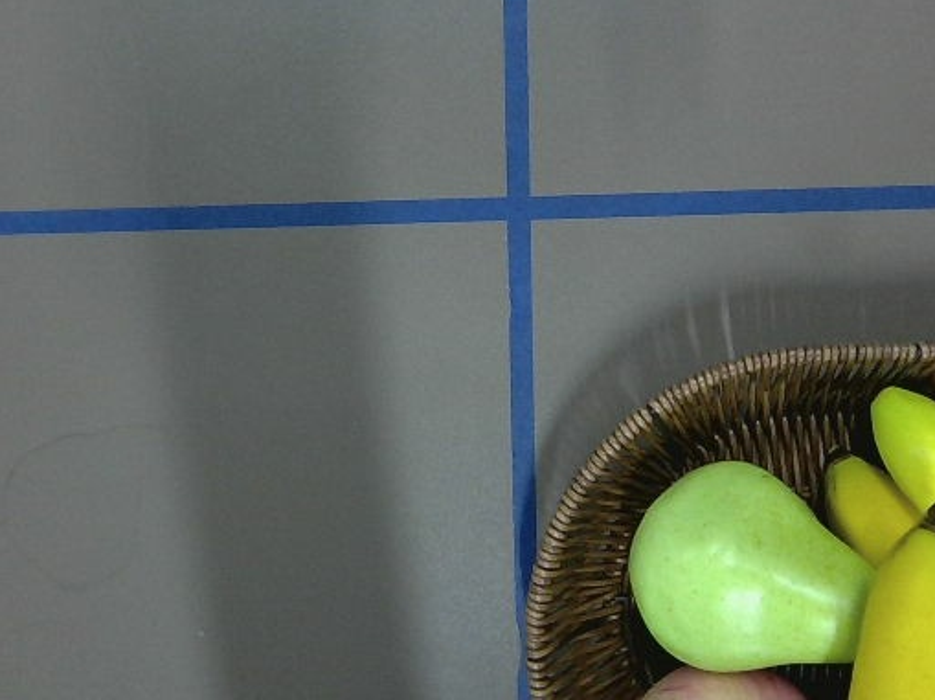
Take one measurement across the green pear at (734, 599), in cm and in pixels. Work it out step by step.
Real size ≈ 7.2 cm
Opposite edges: (677, 658), (815, 517)
Size in the image = √((815 - 677)² + (658 - 517)²) = 197 px
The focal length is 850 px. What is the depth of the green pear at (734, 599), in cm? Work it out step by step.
Distance = focal length · real size / size in the image = 850 · 7.2 / 197 = 31.1 cm
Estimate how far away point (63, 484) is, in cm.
37.2
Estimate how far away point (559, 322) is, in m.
0.364
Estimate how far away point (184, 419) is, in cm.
36.9
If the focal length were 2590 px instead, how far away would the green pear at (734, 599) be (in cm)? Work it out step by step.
Distance = focal length · real size / size in the image = 2590 · 7.2 / 197 = 94.7 cm
